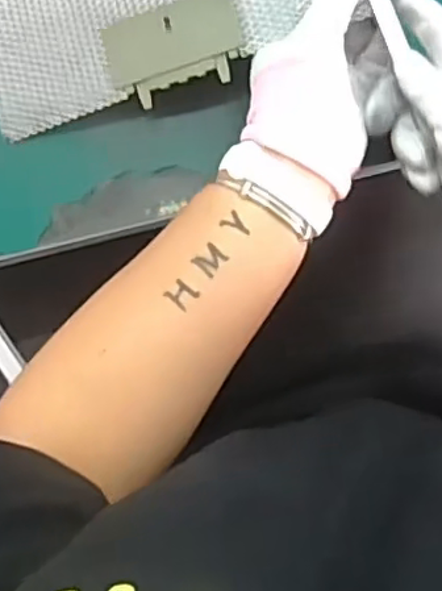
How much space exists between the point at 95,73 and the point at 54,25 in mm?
43

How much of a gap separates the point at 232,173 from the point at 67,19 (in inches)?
6.73

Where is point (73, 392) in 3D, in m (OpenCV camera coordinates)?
(-0.071, 0.045, 0.376)

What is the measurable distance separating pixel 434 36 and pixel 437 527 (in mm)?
261

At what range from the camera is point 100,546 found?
0.289m

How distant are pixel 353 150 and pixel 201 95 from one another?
117 millimetres

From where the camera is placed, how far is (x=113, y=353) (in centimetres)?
37.8

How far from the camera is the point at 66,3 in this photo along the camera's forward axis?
1.543 ft

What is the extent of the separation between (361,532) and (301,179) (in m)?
0.186

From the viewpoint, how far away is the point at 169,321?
0.386 m

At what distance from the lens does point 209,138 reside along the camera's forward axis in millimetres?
483

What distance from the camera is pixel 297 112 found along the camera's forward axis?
16.03 inches

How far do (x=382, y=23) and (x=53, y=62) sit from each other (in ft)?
0.688

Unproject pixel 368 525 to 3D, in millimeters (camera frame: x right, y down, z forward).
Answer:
(56, 85, 294)

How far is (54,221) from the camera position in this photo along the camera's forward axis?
479 mm

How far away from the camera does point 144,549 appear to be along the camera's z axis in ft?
0.933

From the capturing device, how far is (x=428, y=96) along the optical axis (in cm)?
40.1

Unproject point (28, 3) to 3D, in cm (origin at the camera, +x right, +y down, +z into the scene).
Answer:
(-12.6, -19.1, 47.5)
